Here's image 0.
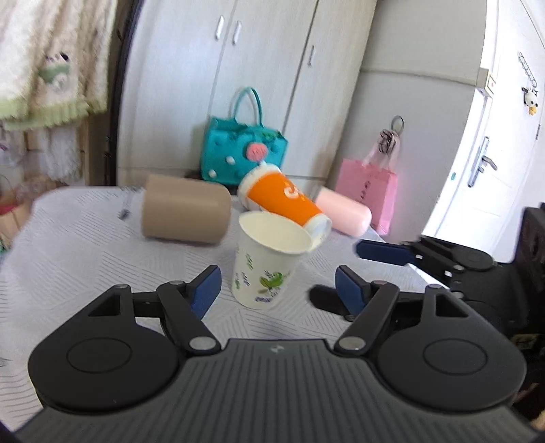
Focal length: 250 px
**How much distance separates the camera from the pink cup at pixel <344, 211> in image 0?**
42.5 centimeters

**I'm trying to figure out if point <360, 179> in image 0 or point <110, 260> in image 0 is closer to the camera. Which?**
Point <110, 260> in image 0

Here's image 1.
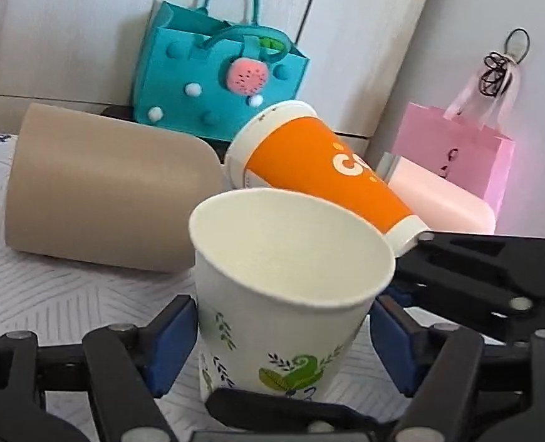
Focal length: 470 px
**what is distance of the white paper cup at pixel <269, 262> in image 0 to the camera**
21.0 centimeters

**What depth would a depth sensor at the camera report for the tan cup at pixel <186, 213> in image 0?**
27.3 centimeters

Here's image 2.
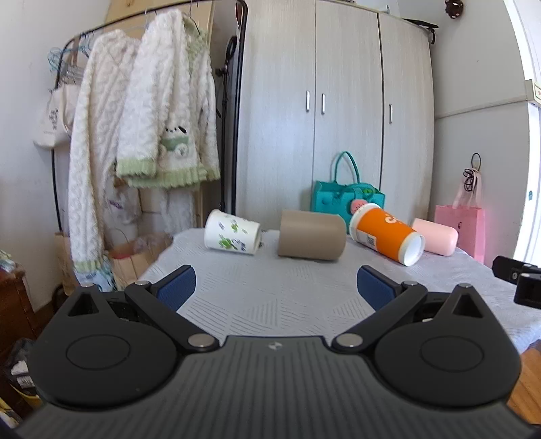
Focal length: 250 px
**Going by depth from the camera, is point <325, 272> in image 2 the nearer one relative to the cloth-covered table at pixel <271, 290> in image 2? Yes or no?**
No

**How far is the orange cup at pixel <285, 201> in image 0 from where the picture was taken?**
35.9 centimeters

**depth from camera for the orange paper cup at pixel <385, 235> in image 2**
40.5 centimeters

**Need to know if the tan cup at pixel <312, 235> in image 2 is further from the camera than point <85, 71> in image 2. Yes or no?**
No

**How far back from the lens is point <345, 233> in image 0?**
44.0 centimeters

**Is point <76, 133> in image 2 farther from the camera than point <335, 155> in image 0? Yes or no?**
No

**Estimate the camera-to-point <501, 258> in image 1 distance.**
17.5 centimeters

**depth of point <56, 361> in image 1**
9.0 centimeters

